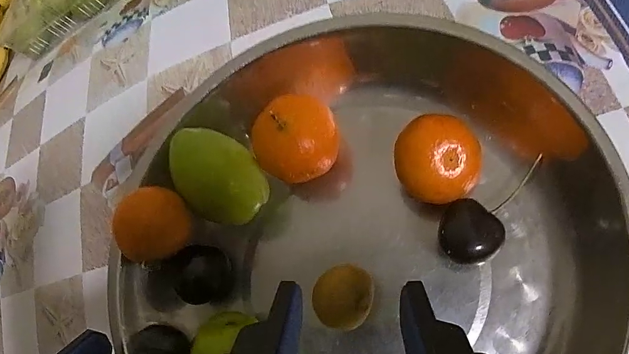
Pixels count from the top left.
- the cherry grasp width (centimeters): 2.7
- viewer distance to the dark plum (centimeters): 16.5
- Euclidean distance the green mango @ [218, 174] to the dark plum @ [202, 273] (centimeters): 4.6
